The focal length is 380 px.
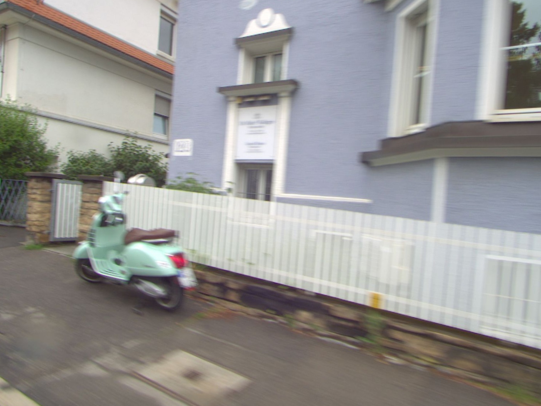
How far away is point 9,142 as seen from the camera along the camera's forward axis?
9.17 m

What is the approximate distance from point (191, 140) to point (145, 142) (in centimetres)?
785

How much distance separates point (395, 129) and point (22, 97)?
10.6 meters

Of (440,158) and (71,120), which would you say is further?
(71,120)

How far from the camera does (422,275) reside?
11.8 ft

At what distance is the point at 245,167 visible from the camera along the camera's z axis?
7.15 m

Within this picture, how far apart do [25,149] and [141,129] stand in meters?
5.32

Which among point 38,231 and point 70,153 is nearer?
point 38,231

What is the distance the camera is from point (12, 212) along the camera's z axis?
1070cm

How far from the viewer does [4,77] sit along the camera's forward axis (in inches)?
434

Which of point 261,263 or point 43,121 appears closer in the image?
point 261,263

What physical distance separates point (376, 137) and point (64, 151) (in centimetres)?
1022

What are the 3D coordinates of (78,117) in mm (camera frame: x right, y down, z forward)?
(-6258, -2658, 12333)

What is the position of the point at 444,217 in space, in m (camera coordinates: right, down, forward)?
(1.92, 0.16, 4.23)

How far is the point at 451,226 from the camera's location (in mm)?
3484

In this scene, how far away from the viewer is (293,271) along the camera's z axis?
463 centimetres

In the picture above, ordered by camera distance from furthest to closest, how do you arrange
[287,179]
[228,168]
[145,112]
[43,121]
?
[145,112] → [43,121] → [228,168] → [287,179]

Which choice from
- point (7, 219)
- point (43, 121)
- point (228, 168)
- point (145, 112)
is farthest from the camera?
point (145, 112)

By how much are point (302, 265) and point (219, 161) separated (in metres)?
3.49

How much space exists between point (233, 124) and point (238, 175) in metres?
0.89

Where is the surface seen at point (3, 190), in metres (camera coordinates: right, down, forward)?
(-6.65, -0.29, 9.37)

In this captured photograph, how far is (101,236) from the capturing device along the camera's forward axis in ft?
15.0

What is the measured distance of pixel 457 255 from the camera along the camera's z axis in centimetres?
408
